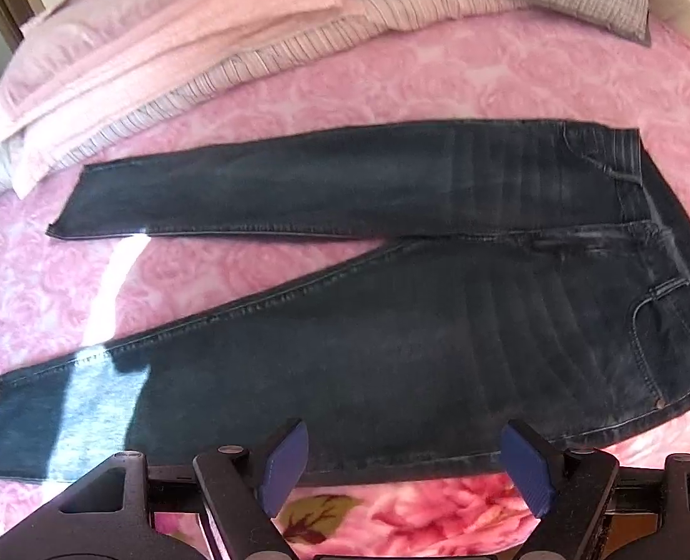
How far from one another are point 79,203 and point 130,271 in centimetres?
25.9

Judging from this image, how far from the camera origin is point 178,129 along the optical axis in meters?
0.786

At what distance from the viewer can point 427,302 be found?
0.456m

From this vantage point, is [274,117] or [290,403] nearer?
[290,403]

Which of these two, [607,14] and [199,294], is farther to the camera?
[607,14]

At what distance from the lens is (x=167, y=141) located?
775 mm

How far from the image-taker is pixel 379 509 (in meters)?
0.366

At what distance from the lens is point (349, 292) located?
48.9cm

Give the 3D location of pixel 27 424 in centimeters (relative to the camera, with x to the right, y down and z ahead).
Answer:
(-43.9, 18.1, 49.7)

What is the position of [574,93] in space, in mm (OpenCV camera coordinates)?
(358, -310, 634)

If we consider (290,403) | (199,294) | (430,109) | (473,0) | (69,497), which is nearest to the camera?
(69,497)

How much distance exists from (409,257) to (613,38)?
0.683 meters

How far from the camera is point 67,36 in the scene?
2.154ft

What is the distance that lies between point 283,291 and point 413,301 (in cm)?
14.4

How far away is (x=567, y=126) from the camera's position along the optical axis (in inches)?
22.50

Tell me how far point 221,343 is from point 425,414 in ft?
0.777

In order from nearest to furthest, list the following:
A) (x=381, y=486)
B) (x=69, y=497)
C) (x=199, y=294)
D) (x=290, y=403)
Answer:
(x=69, y=497) → (x=381, y=486) → (x=290, y=403) → (x=199, y=294)

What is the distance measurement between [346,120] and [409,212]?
238 mm

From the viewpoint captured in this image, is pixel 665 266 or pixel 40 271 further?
pixel 40 271

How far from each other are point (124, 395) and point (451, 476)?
0.377 metres

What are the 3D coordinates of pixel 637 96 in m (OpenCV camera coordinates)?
(0.469, -0.317, 0.607)

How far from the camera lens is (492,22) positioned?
795mm

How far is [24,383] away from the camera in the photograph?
537mm
